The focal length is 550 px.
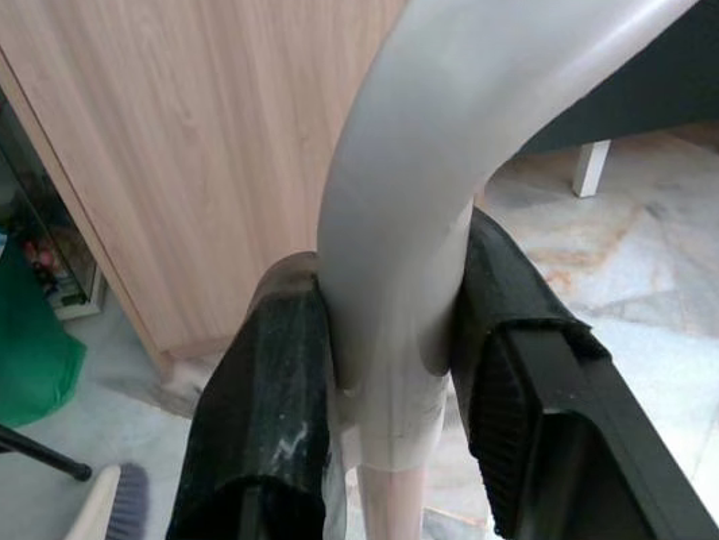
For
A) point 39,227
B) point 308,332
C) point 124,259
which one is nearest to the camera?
point 308,332

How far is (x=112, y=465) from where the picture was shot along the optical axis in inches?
31.29

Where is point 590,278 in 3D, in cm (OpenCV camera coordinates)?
(44.3, 1.6, 107.0)

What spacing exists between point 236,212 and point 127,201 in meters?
0.143

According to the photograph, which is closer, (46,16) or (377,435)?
(377,435)

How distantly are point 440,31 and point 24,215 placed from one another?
1.061 meters

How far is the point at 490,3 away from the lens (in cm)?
6.7

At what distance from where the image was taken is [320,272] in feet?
0.242

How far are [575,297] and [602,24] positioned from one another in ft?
3.421

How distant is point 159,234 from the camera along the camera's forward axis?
2.446ft

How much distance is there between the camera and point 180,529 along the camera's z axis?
0.061m

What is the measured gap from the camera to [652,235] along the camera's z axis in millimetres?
1147

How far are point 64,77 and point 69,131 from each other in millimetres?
66

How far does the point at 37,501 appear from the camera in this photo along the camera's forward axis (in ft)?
2.681

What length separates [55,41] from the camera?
544 mm

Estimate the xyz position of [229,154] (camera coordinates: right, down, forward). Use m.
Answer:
(-0.165, -0.147, 0.686)

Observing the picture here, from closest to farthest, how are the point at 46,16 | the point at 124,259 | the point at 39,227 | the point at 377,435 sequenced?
1. the point at 377,435
2. the point at 46,16
3. the point at 124,259
4. the point at 39,227

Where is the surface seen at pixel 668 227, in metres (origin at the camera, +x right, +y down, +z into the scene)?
(0.644, -0.089, 1.165)

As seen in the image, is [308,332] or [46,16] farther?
[46,16]

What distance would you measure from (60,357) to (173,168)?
0.470 metres

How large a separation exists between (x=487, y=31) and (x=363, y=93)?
18mm

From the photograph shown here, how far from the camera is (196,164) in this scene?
683 millimetres
